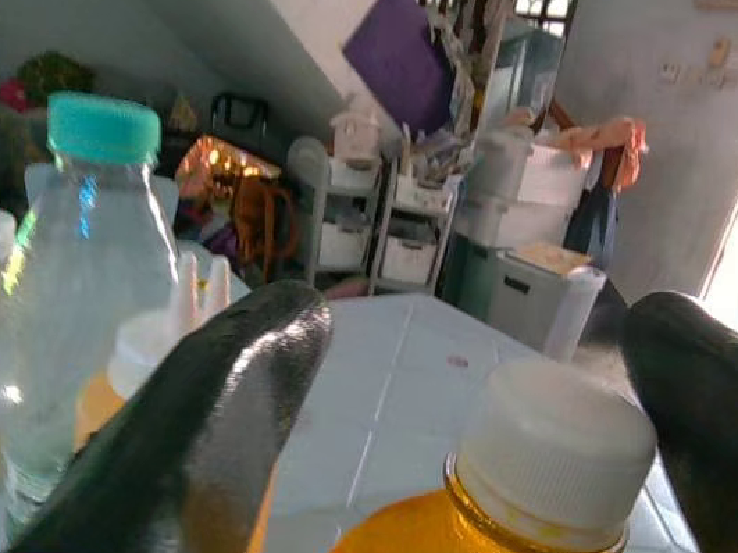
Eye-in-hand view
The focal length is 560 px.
### From what you can see, is the white cap near <558, 452> narrow enough to fit between fingers opened to 60 millimeters? Write 1 for yes and 0 for no.
1

### Down or up in the picture: which way must the bottle go to end up at the white cap near <558, 452>?
up

